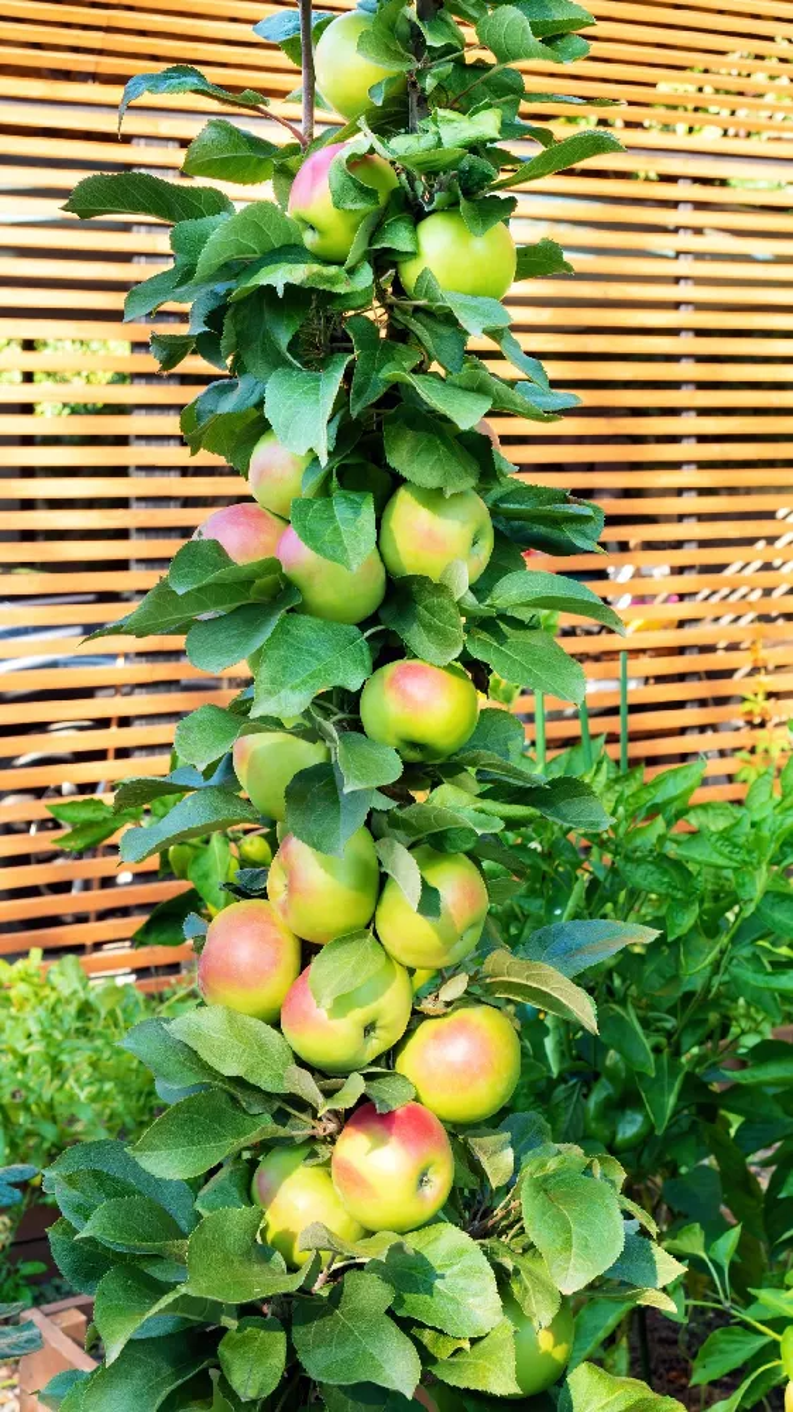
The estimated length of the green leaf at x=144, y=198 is 0.3 feet.
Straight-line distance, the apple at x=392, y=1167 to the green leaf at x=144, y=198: 2.0 feet.
